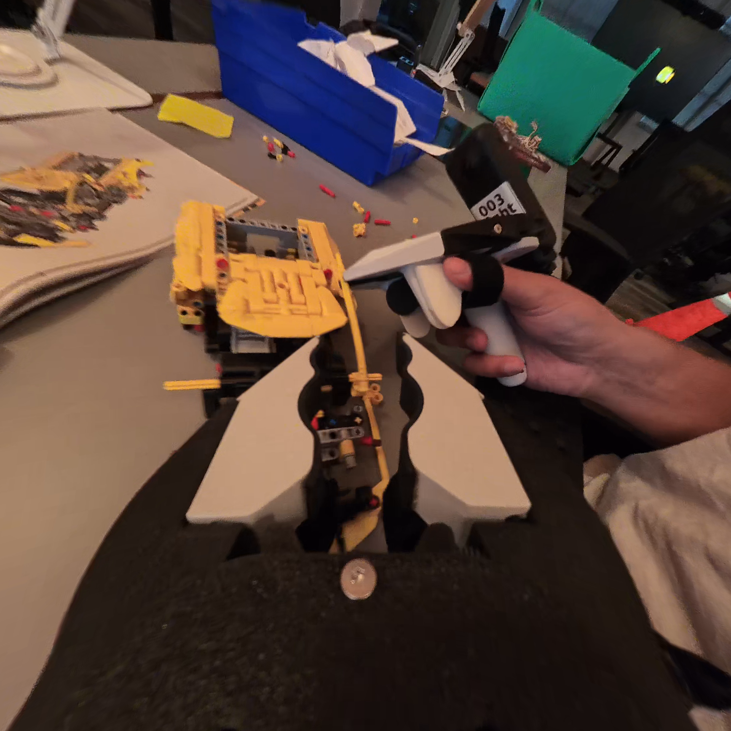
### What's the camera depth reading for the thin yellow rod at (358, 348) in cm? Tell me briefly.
The thin yellow rod at (358, 348) sits about 18.7 cm away.

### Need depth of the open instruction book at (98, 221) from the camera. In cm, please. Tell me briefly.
Roughly 24.1 cm.

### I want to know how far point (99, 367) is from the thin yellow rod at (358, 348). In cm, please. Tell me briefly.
Somewhere around 15.6 cm.

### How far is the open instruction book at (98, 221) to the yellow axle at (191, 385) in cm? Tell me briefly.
They're about 19.0 cm apart.

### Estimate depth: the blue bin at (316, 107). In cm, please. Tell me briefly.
Its depth is about 40.7 cm.

